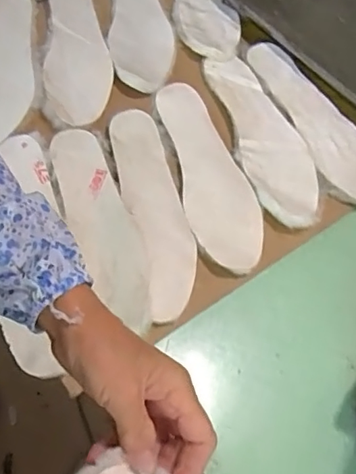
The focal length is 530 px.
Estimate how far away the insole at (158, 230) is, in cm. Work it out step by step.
Edge pixels: (128, 109), (179, 316)
Actual span: about 26.5 cm
Span in pixels = sqrt((179 - 128)^2 + (316 - 109)^2) = 213 px
Depth = focal length * actual span / span in pixels = 530 * 26.5 / 213 = 65.9 cm
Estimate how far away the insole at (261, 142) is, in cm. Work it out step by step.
Edge pixels: (219, 61), (312, 226)
Actual span: about 25.7 cm
Span in pixels = sqrt((312 - 219)^2 + (226 - 61)^2) = 189 px
Depth = focal length * actual span / span in pixels = 530 * 25.7 / 189 = 72.1 cm
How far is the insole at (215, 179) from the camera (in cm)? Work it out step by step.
Edge pixels: (168, 85), (249, 273)
Actual span: about 26.3 cm
Span in pixels = sqrt((249 - 168)^2 + (273 - 85)^2) = 205 px
Depth = focal length * actual span / span in pixels = 530 * 26.3 / 205 = 68.0 cm
